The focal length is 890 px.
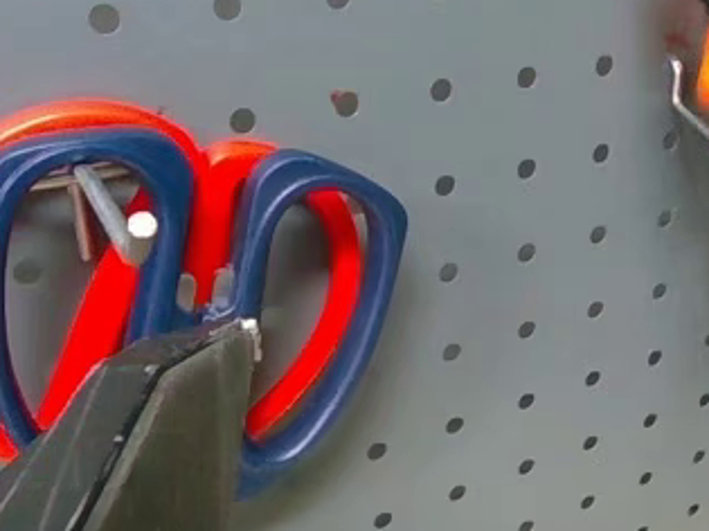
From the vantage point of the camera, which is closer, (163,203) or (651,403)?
(163,203)

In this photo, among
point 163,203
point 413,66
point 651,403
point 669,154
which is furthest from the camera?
point 651,403

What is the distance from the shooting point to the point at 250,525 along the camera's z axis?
0.246m

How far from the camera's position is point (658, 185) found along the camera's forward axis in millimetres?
251

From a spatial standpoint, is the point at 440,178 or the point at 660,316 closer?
the point at 440,178

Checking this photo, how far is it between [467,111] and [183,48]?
7.0 cm

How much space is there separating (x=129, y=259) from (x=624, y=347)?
160mm

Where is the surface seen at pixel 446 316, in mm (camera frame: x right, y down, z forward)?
(26, 14, 242)

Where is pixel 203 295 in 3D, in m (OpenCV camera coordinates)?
(-0.031, 0.006, 0.191)

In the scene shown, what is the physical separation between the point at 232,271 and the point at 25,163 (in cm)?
4.4

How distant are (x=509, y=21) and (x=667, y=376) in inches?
5.32

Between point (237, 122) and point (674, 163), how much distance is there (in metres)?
0.128

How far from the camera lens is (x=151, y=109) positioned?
0.194 metres

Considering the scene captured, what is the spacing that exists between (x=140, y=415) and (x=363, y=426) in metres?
0.170

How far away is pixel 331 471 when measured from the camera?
24.9cm

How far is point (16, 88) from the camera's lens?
0.605 ft

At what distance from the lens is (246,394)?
0.355ft

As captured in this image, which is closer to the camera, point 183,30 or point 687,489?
point 183,30

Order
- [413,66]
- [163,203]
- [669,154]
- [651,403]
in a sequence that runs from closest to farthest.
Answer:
[163,203] → [413,66] → [669,154] → [651,403]

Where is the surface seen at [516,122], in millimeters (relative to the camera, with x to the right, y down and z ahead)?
(42, -37, 227)

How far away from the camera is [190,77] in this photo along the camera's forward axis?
0.195 meters

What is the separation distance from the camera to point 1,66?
18.2cm

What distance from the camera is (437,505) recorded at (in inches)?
10.56
